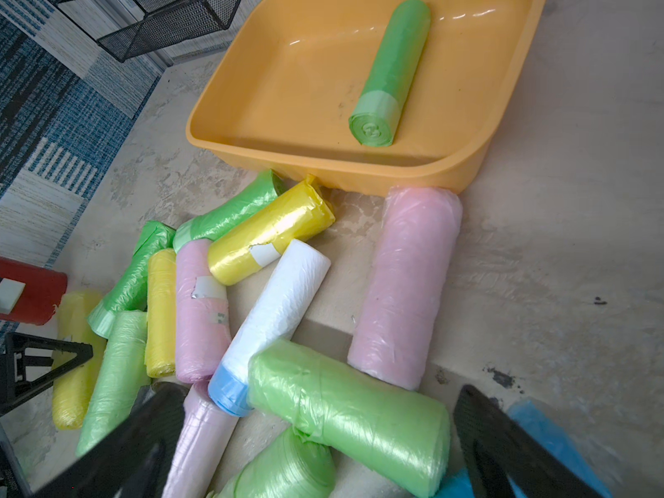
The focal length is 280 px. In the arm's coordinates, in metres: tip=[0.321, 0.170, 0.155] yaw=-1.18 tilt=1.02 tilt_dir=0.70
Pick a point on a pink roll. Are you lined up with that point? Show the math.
Pink roll: at (404, 284)
Spot straight below the gripper: (389, 407)
Offset right in the image ≈ 0.018 m
Offset up in the image ≈ 0.070 m
Image right, in the arm's axes = (cos(yaw), sin(yaw)) = (cos(-1.18), sin(-1.18)) = (0.381, -0.925)
Image up, in the arm's axes = (-sin(yaw), cos(yaw)) = (0.925, 0.381)
Move = offset right · image right + offset up · image up = 0.018 · (0.381, -0.925) + 0.070 · (0.925, 0.381) = (0.072, 0.010) m
Goal = tip + move = (0.321, 0.170) + (0.072, 0.010) = (0.393, 0.180) m
Length of the move = √(0.072² + 0.010²) = 0.073 m
Lined up (within 0.02 m)? 0.073 ≥ 0.02, so no
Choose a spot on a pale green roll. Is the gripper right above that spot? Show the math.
Pale green roll: at (347, 414)
Spot straight below the gripper: (389, 407)
Offset right in the image ≈ -0.027 m
Offset up in the image ≈ -0.004 m
Image right, in the arm's axes = (cos(yaw), sin(yaw)) = (cos(-1.18), sin(-1.18)) = (0.381, -0.925)
Image up, in the arm's axes = (-sin(yaw), cos(yaw)) = (0.925, 0.381)
Move = offset right · image right + offset up · image up = -0.027 · (0.381, -0.925) + (-0.004) · (0.925, 0.381) = (-0.014, 0.023) m
Goal = tip + move = (0.321, 0.170) + (-0.014, 0.023) = (0.307, 0.193) m
Length of the move = √((-0.014)² + 0.023²) = 0.027 m
Lined up (within 0.02 m)? 0.027 ≥ 0.02, so no
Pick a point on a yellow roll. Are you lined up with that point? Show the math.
Yellow roll: at (76, 310)
Spot straight below the gripper: (389, 407)
Offset right in the image ≈ -0.421 m
Offset up in the image ≈ 0.103 m
Image right, in the arm's axes = (cos(yaw), sin(yaw)) = (cos(-1.18), sin(-1.18)) = (0.381, -0.925)
Image up, in the arm's axes = (-sin(yaw), cos(yaw)) = (0.925, 0.381)
Move = offset right · image right + offset up · image up = -0.421 · (0.381, -0.925) + 0.103 · (0.925, 0.381) = (-0.065, 0.429) m
Goal = tip + move = (0.321, 0.170) + (-0.065, 0.429) = (0.256, 0.599) m
Length of the move = √((-0.065)² + 0.429²) = 0.434 m
Lined up (within 0.02 m)? 0.434 ≥ 0.02, so no
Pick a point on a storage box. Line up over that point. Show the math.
Storage box: at (291, 86)
Spot straight below the gripper: (389, 407)
Offset right in the image ≈ -0.102 m
Offset up in the image ≈ 0.372 m
Image right, in the arm's axes = (cos(yaw), sin(yaw)) = (cos(-1.18), sin(-1.18)) = (0.381, -0.925)
Image up, in the arm's axes = (-sin(yaw), cos(yaw)) = (0.925, 0.381)
Move = offset right · image right + offset up · image up = -0.102 · (0.381, -0.925) + 0.372 · (0.925, 0.381) = (0.305, 0.236) m
Goal = tip + move = (0.321, 0.170) + (0.305, 0.236) = (0.626, 0.406) m
Length of the move = √(0.305² + 0.236²) = 0.386 m
Already lined up (within 0.02 m)? 0.386 ≥ 0.02, so no
